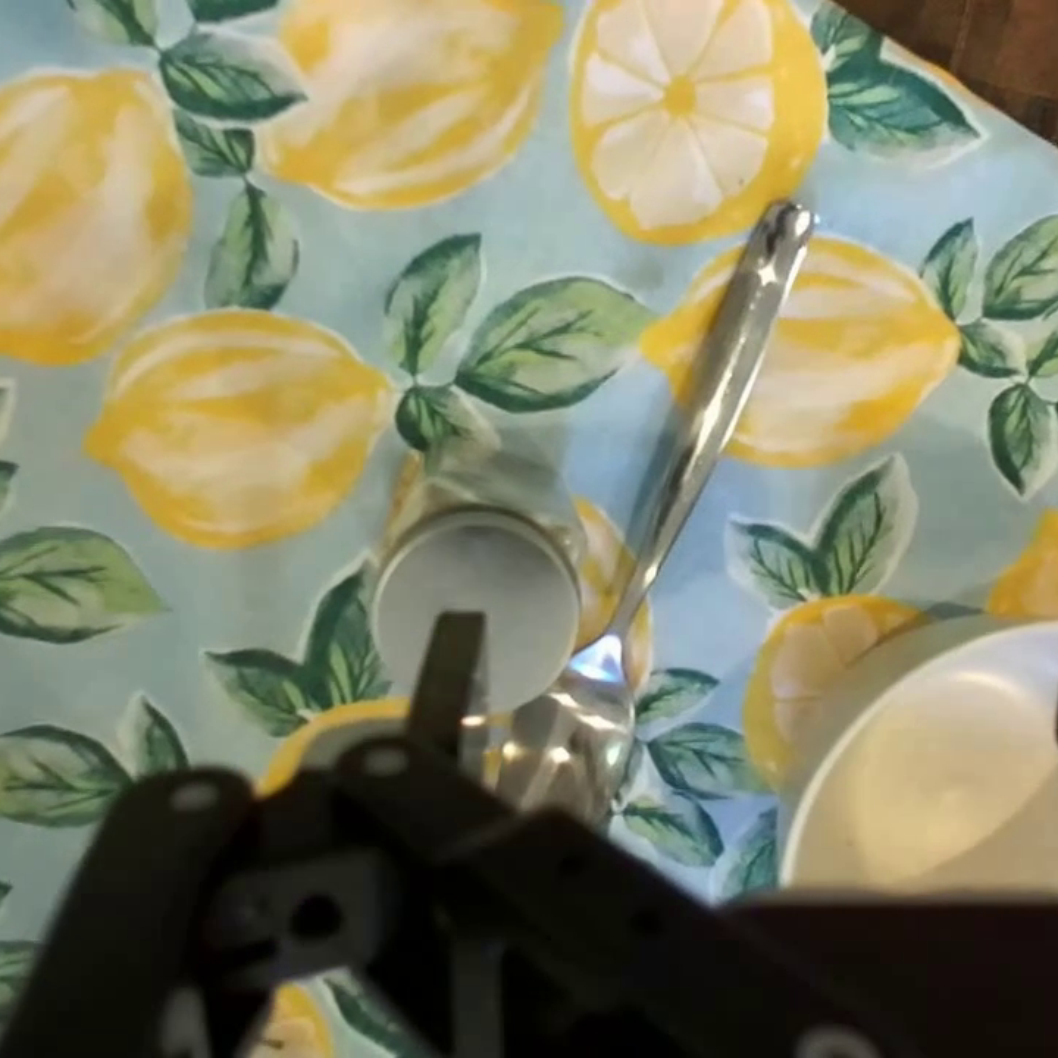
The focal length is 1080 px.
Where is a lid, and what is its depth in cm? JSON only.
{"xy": [479, 563], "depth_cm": 21.8}
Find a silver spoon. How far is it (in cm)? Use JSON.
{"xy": [557, 761], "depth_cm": 31.2}
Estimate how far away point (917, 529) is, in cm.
33.2
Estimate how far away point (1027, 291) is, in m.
0.320
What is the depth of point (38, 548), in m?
0.310
